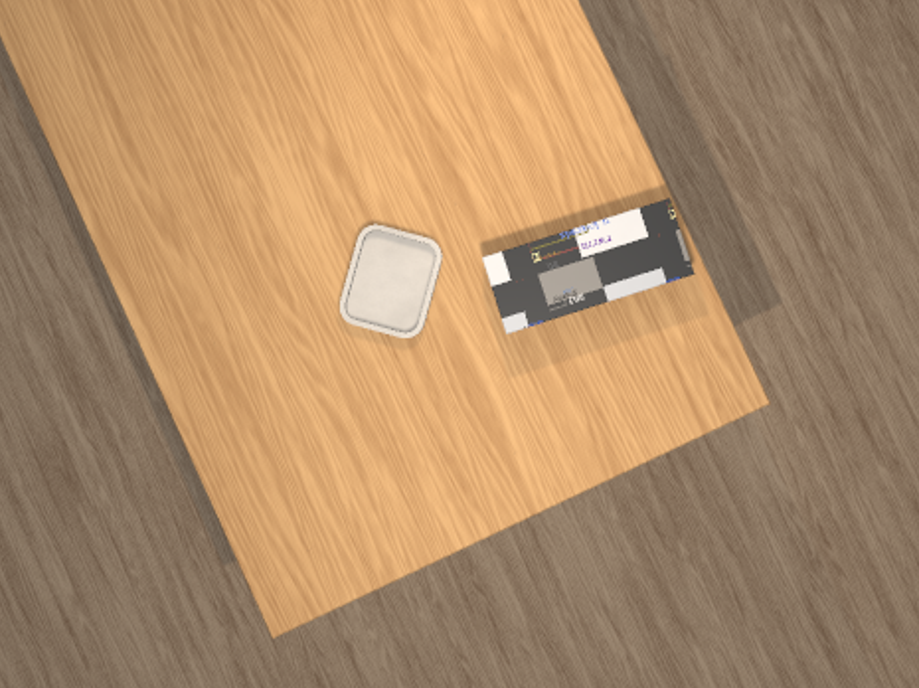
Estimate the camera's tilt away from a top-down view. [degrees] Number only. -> 3
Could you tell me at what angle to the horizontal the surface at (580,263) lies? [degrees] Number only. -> 0
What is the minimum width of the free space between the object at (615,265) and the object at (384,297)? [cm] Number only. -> 5
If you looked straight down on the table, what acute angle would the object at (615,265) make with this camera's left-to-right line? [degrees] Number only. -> 18
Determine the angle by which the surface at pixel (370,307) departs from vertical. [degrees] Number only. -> 90
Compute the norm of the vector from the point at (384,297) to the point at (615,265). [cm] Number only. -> 28
